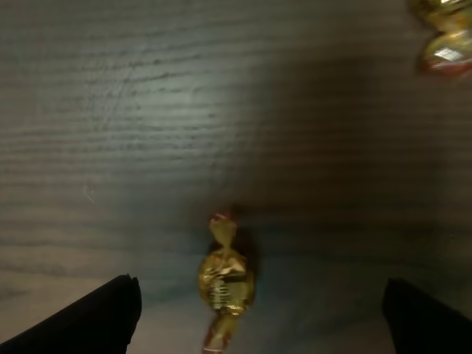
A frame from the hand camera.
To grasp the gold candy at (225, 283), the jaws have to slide left.
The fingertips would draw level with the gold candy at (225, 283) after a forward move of 1 centimeter.
